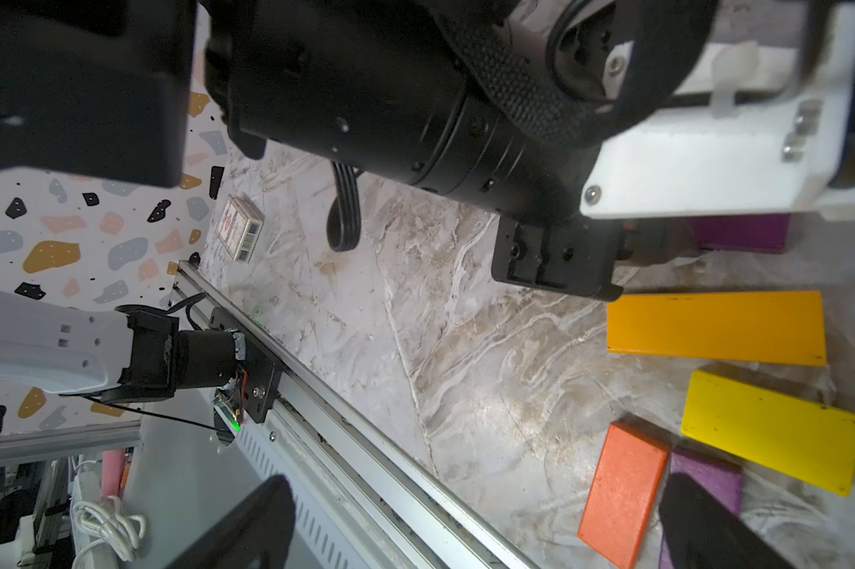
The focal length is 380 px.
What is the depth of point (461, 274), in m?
0.293
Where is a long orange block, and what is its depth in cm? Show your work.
Pixel: (631, 455)
Opposite edges: (603, 556), (641, 433)
Apparent size = √((641 − 603)² + (556 − 433)²) = 129 px
True size ≈ 6.2 cm
Depth = focal length × true size ÷ apparent size = 380 × 6.2 ÷ 129 = 18.3 cm
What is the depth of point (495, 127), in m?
0.104
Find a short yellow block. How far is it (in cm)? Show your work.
Pixel: (797, 436)
Opposite edges: (762, 465), (782, 394)
Apparent size = √((782 − 762)² + (465 − 394)²) = 74 px
True size ≈ 3.0 cm
Depth = focal length × true size ÷ apparent size = 380 × 3.0 ÷ 74 = 15.4 cm
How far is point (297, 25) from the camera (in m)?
0.078
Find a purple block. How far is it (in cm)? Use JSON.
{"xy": [718, 476], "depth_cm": 17.5}
